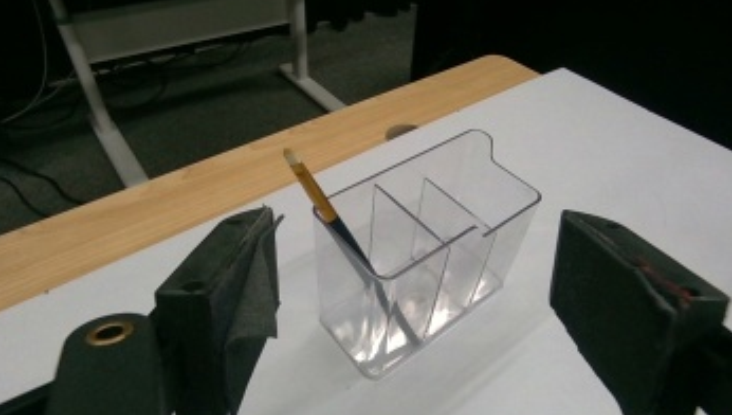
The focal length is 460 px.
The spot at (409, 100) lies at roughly 0.550 m from the camera.
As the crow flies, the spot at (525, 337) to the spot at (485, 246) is 0.088 m.
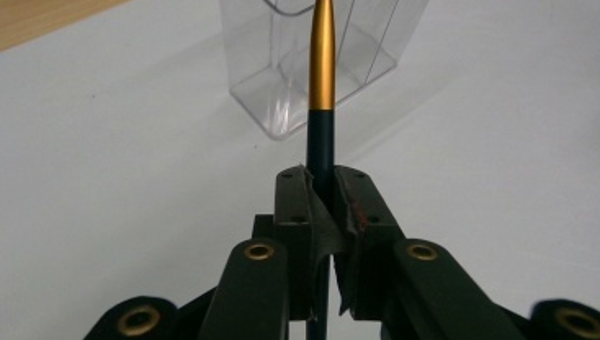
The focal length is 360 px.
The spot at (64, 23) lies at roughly 0.300 m from the camera.
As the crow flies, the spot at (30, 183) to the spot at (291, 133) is 0.168 m.
